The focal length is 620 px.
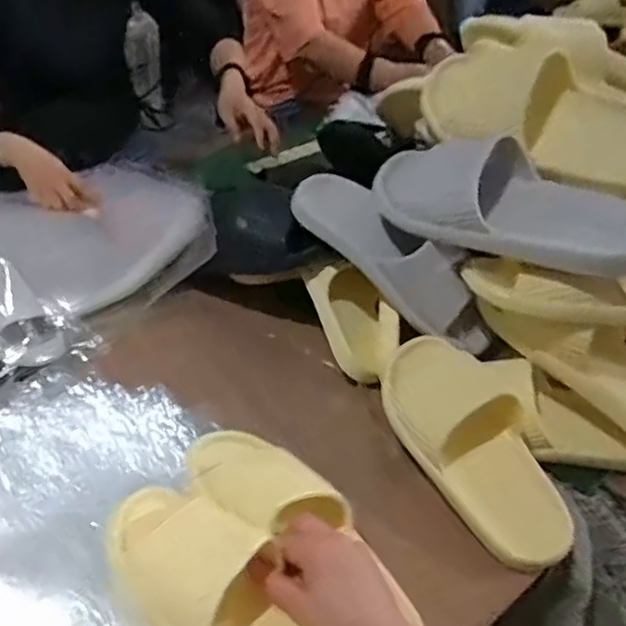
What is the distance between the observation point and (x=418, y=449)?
661 mm

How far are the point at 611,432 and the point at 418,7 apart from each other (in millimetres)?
1351

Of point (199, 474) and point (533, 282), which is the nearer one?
point (199, 474)

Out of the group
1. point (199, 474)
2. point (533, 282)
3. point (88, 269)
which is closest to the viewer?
point (199, 474)

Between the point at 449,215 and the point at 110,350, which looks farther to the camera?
the point at 110,350

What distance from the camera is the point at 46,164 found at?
1.075 m

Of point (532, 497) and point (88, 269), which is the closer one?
point (532, 497)

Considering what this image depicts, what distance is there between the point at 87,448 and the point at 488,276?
0.455 metres

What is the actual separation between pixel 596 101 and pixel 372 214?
246mm

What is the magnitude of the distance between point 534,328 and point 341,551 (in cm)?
34.7

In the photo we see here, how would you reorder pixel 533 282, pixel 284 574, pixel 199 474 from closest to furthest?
pixel 284 574 → pixel 199 474 → pixel 533 282

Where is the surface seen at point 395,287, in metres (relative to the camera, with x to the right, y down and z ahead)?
(0.084, -0.021, 0.745)

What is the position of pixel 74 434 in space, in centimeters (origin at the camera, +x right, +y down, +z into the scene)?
(-24.9, 12.7, 59.7)

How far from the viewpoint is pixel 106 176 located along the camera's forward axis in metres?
1.155

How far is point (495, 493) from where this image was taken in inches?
24.75

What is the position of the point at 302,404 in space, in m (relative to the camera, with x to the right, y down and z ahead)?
(-0.019, 0.120, 0.771)

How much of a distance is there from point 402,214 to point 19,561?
0.544 metres

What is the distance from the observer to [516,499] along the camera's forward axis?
2.053 ft

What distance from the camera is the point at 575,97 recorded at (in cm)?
76.5

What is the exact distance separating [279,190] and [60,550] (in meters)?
0.518

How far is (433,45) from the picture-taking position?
1.740 m

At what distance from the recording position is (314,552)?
469mm

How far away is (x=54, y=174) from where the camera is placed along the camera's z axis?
1.078 metres
